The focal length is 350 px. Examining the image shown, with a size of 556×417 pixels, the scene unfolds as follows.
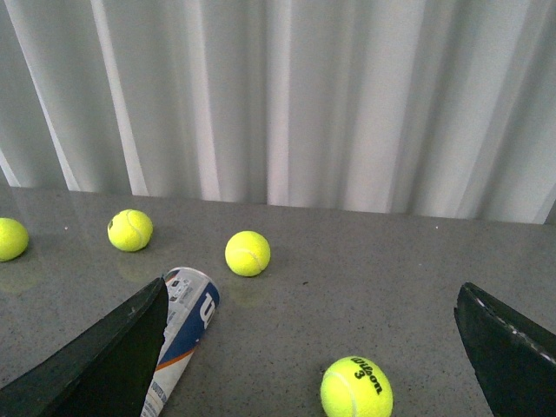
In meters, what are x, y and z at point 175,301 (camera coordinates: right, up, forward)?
(-0.113, -0.097, 0.380)

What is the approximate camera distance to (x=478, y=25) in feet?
1.734

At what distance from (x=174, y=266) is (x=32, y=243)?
260mm

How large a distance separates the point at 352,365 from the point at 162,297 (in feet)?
0.878

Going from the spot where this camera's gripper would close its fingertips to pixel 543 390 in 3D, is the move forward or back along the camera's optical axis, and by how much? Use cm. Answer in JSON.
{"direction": "back", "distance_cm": 3.0}

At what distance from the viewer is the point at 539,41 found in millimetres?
532

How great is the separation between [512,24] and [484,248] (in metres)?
0.355

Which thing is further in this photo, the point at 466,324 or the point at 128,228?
the point at 128,228

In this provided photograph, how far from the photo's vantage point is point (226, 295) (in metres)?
0.486

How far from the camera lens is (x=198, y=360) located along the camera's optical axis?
0.396 metres

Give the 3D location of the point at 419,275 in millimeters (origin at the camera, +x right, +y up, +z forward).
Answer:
(218, -98, 533)

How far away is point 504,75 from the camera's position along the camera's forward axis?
0.547 metres

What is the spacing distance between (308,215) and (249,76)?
0.279m

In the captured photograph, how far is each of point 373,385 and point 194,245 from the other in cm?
37.6

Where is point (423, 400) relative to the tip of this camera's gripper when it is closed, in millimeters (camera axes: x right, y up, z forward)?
(145, -175, 261)

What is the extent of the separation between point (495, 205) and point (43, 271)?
824 millimetres

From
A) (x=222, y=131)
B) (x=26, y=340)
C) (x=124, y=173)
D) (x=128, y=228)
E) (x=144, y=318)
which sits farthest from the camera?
(x=124, y=173)

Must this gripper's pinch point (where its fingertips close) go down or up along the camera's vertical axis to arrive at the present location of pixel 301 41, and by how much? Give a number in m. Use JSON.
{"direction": "up", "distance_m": 0.294}

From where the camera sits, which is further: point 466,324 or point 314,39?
point 314,39

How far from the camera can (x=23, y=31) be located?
0.555 meters

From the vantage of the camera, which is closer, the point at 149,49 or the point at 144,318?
the point at 144,318

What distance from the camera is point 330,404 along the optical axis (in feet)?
1.014

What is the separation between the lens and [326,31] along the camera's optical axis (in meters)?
0.548

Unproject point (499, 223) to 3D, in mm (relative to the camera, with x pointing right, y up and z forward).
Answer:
(432, -22, 672)

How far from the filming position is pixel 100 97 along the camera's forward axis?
644 mm

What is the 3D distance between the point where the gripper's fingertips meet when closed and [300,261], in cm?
45.9

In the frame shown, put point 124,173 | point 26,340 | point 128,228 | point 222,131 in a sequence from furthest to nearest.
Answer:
point 124,173 > point 222,131 > point 128,228 > point 26,340
